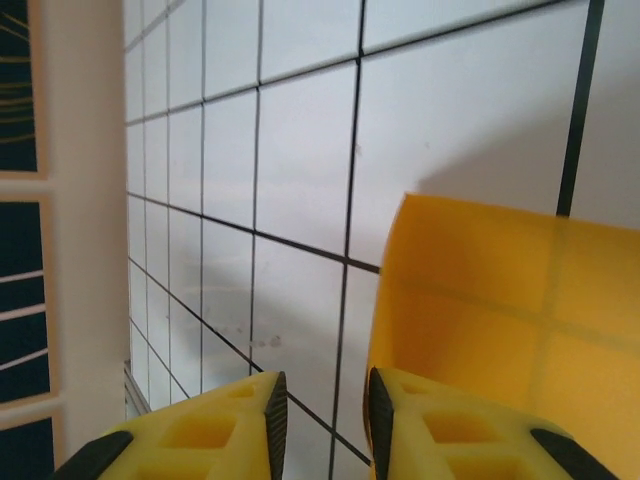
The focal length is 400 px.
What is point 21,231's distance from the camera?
1.844 ft

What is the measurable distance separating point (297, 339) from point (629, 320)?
6.88 inches

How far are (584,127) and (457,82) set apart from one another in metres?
0.05

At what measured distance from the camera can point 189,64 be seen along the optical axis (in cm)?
36.4

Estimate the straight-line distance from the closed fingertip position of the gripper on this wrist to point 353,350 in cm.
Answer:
11.6

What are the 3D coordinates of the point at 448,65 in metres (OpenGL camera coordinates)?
(0.050, 0.069, -0.151)

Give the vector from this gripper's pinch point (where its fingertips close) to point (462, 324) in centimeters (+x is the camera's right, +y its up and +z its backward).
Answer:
(5.3, 0.3, -6.0)

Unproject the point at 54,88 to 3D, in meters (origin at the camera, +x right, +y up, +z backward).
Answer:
(-0.377, 0.221, -0.556)

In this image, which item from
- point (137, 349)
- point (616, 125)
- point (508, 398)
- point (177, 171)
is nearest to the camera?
point (616, 125)

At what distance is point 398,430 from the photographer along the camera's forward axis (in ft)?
0.22

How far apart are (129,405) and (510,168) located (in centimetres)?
73.7

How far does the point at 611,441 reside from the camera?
116 millimetres

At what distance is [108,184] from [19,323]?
243 millimetres

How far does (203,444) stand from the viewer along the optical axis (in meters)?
0.07

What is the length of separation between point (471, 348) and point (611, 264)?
0.06 m

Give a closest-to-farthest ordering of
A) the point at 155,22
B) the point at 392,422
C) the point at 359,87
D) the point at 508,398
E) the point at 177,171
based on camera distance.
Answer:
the point at 392,422 → the point at 508,398 → the point at 359,87 → the point at 177,171 → the point at 155,22

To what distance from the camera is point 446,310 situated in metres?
0.16

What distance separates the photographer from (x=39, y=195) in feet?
1.86

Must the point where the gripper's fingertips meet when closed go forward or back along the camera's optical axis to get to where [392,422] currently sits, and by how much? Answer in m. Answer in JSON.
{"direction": "back", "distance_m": 0.022}

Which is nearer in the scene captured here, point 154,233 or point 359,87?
point 359,87

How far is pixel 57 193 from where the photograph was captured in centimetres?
57.8

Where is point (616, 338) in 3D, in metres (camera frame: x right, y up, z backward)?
(0.086, -0.027, -0.113)

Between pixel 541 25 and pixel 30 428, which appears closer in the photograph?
pixel 541 25

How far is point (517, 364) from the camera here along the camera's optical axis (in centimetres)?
13.7

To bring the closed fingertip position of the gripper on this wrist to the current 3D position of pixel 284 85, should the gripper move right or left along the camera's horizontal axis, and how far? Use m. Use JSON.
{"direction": "left", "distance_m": 0.024}

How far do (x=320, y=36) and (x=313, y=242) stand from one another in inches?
4.41
